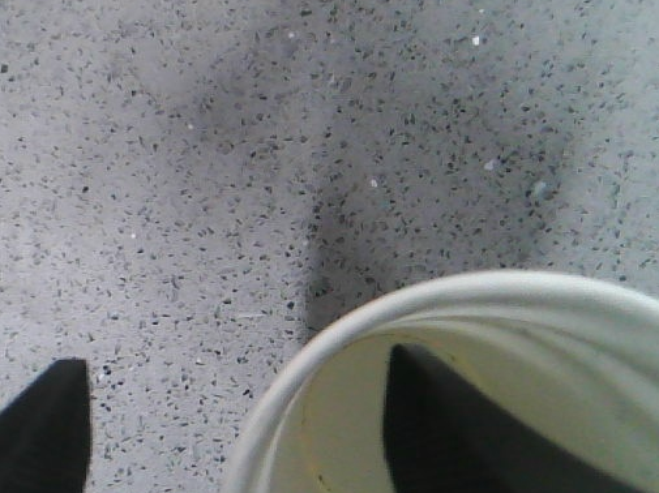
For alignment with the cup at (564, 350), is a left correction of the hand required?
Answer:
No.
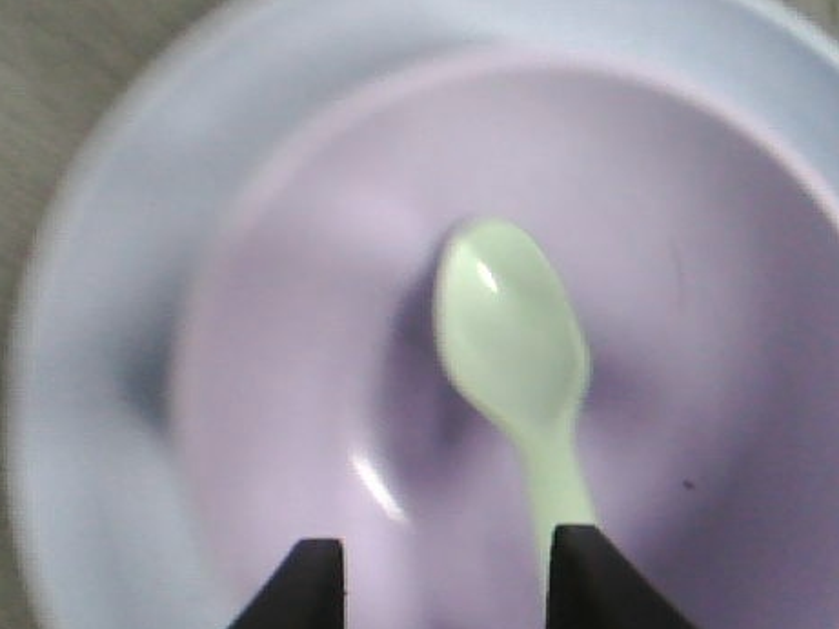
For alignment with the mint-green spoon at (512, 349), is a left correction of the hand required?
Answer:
No.
